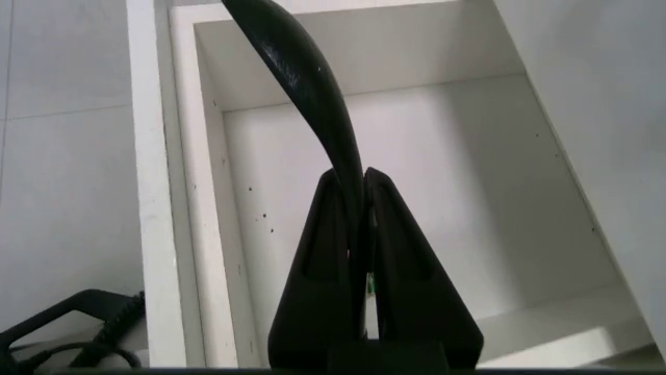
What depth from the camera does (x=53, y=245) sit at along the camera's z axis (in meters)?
0.628

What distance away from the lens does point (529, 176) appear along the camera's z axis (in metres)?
0.357

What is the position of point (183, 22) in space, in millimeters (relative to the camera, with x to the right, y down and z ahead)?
(-110, -123, 249)

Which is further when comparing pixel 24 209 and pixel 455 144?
pixel 24 209

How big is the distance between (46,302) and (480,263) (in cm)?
72.0

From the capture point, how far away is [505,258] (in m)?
0.337

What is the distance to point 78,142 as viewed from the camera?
0.683 meters

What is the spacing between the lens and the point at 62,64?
28.67 inches

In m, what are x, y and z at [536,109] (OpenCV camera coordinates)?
(0.227, -0.088, 0.376)

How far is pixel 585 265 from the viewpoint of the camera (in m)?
0.333

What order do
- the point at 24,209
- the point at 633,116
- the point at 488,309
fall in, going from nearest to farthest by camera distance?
the point at 633,116, the point at 488,309, the point at 24,209

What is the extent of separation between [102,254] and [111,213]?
7.9 centimetres

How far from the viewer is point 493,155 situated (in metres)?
0.364

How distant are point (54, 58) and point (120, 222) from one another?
0.410 metres

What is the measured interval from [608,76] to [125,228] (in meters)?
0.722

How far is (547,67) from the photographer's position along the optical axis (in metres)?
0.221

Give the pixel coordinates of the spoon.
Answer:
[302,72]

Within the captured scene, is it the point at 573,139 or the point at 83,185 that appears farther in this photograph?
the point at 83,185
